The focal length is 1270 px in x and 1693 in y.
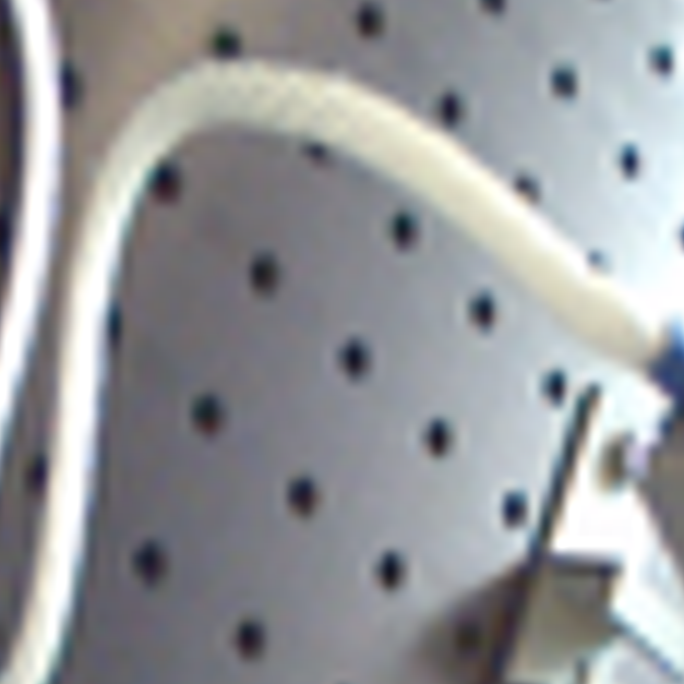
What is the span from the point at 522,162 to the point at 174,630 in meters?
0.113

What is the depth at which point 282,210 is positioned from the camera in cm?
25.3

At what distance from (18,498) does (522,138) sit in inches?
5.14

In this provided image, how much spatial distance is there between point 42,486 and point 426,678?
0.294ft

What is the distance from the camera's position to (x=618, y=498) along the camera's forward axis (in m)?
0.294

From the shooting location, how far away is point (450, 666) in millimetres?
270

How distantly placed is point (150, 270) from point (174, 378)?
1.6 cm

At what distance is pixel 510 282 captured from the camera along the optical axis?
11.15 inches

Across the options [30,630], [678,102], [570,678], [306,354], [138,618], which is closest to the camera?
[30,630]

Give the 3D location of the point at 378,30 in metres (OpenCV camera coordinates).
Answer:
(0.008, -0.052, 0.277)

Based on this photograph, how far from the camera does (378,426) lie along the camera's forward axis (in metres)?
0.263

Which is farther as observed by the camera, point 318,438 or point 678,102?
point 678,102

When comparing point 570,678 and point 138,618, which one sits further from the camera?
point 570,678

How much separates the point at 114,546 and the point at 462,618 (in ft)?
0.268

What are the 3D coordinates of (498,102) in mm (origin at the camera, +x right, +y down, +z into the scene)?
(35, -41, 283)

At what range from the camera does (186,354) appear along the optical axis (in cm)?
24.1

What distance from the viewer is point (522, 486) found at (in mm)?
282

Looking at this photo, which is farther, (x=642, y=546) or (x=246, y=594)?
(x=642, y=546)

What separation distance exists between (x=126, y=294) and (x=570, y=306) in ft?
0.392

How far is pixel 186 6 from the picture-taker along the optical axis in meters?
0.243

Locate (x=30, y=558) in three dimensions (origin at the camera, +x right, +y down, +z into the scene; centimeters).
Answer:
(-5.7, 2.9, 22.3)

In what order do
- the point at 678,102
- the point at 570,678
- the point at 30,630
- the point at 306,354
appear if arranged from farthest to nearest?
1. the point at 678,102
2. the point at 570,678
3. the point at 306,354
4. the point at 30,630

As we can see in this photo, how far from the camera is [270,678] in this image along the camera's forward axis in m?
0.247
